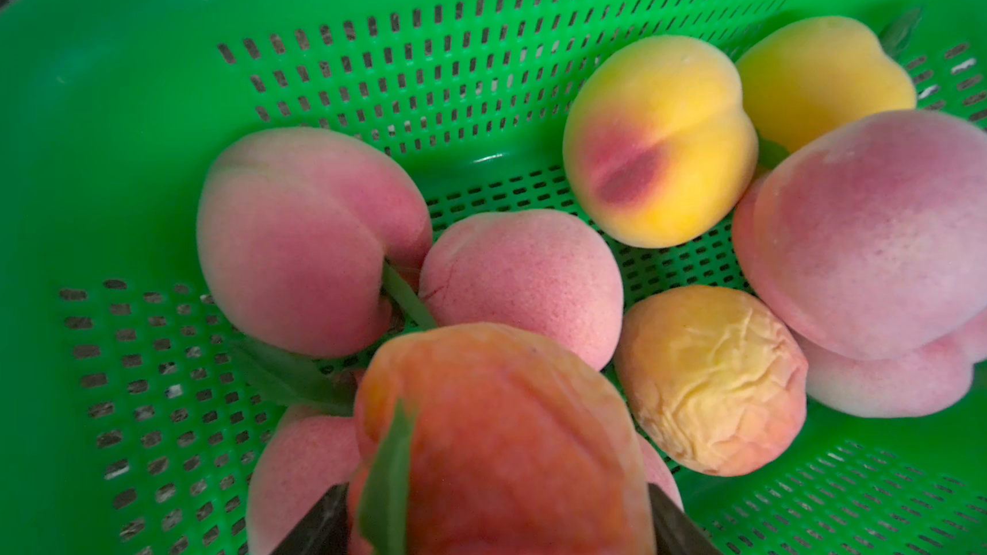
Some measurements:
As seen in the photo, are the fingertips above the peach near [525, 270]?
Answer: no
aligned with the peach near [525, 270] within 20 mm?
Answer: no
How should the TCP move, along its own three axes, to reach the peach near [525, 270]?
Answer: right 10 mm, up 39 mm, forward 42 mm
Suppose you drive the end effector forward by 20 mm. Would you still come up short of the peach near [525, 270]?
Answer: yes
